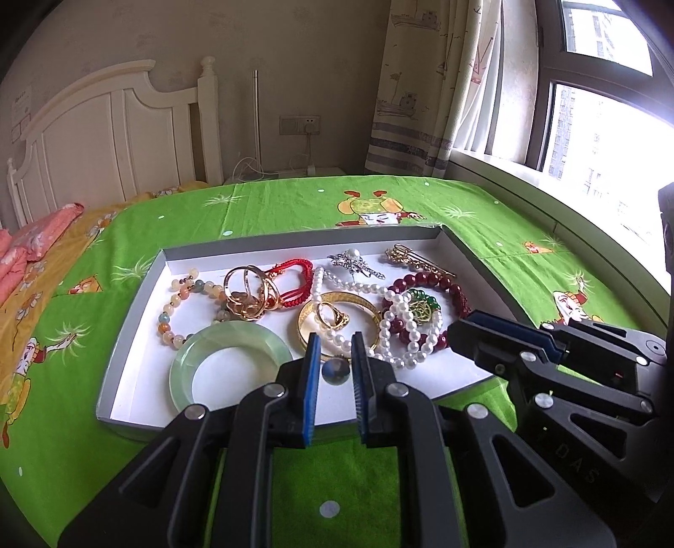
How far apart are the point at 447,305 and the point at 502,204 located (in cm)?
38.5

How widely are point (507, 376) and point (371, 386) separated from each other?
0.06 metres

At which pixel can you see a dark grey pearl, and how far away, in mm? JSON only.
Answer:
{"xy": [335, 371], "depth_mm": 117}

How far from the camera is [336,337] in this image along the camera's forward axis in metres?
0.17

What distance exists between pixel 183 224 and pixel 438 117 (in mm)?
662

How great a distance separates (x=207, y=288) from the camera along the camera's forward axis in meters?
0.20

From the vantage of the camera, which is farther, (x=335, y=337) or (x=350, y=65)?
(x=350, y=65)

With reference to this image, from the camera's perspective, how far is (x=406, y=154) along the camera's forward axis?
79.3 centimetres

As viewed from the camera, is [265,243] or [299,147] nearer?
[265,243]

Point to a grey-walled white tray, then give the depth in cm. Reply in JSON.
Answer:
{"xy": [139, 304], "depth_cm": 16.1}

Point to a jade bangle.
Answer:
[181, 371]

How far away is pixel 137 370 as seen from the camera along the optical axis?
13.8cm

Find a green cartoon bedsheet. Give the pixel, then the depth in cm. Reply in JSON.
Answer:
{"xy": [337, 485], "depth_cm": 10.2}

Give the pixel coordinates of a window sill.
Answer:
(568, 202)

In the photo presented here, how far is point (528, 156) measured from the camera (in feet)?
2.29

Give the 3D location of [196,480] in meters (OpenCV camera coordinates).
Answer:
(-0.035, 0.051, 0.043)

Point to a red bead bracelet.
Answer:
(421, 280)

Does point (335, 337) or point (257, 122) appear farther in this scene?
point (257, 122)

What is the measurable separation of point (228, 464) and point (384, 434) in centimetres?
4.4

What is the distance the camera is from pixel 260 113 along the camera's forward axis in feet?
2.94

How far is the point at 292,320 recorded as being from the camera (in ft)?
0.62

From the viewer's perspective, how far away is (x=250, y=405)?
0.07 metres

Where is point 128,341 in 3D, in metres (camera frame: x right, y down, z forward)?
(-0.148, 0.045, 0.137)
